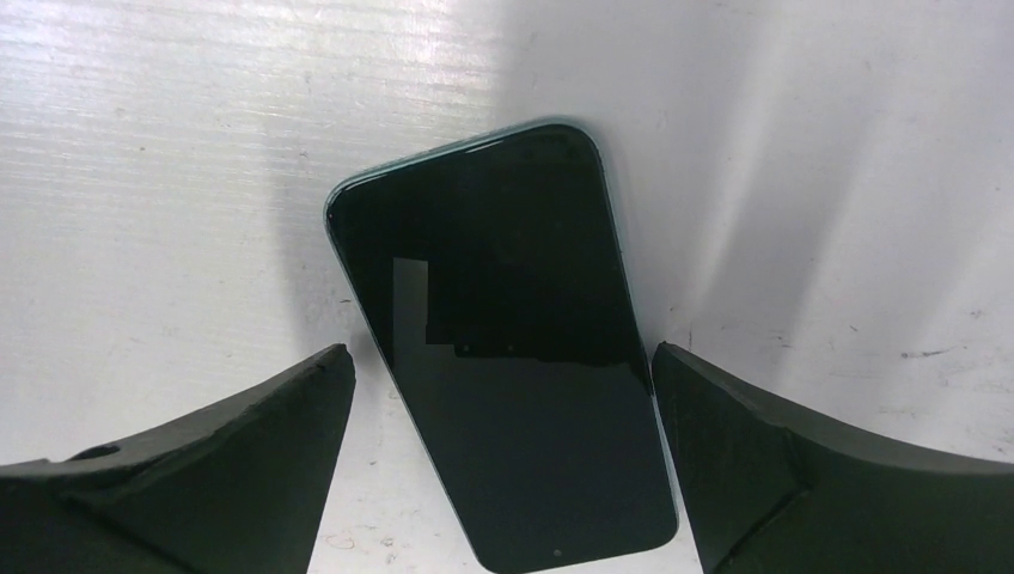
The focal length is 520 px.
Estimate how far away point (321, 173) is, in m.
0.141
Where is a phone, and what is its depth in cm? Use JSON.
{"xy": [474, 232], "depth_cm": 13.9}
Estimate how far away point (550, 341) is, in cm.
15.3
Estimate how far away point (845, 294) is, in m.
0.152
